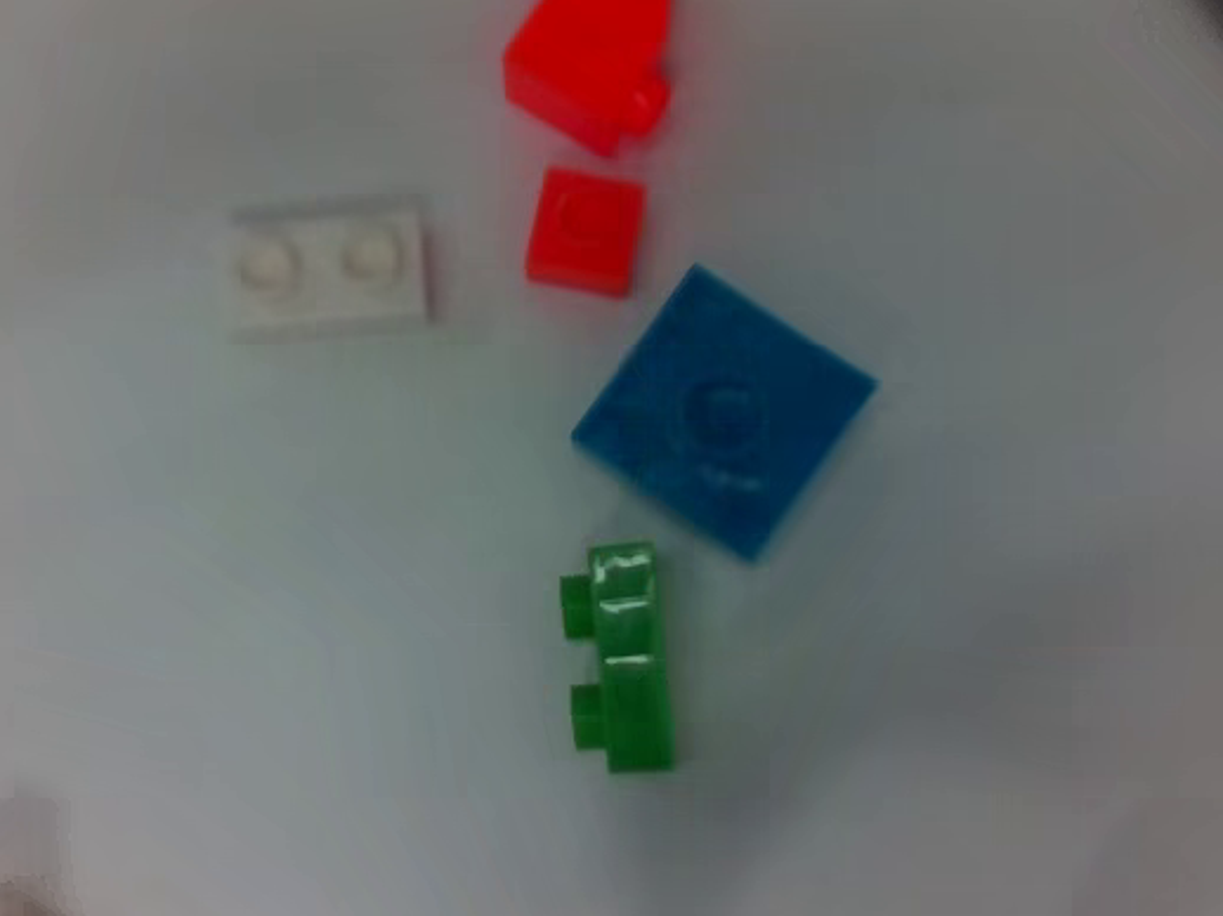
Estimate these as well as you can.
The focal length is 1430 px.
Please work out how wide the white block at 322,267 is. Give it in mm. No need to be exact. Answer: 31
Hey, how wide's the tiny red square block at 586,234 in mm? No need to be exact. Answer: 16
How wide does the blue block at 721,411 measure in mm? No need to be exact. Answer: 32
